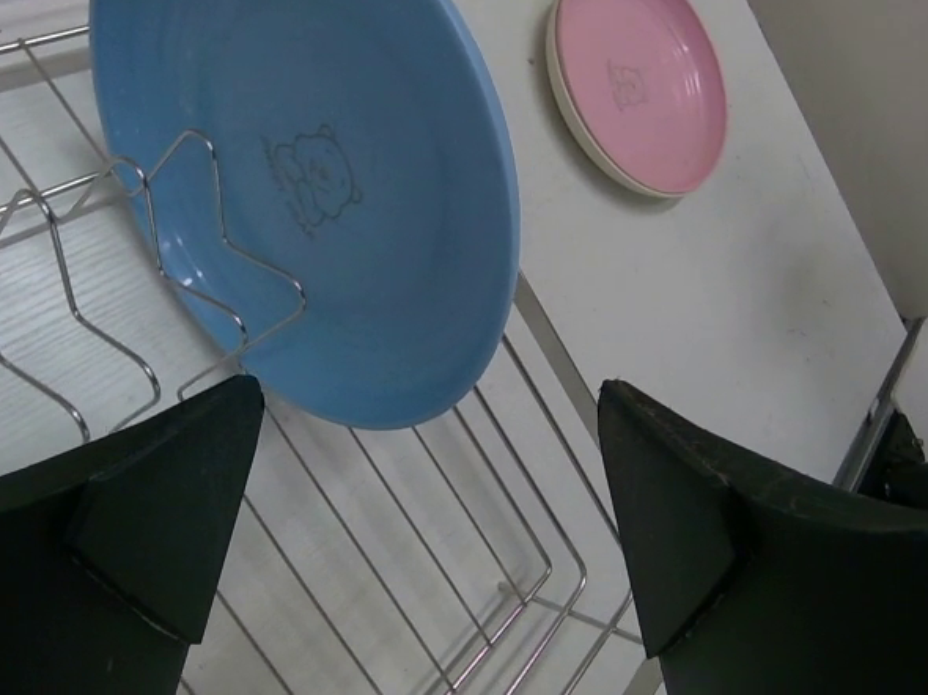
Question: Estimate the distance from the fingertips to the blue plate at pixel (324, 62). Give it in cm.
Answer: About 12.2 cm.

Question: How far past the fingertips, in the pointing direction, is the rack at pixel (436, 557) (cm)?
Answer: About 3.6 cm.

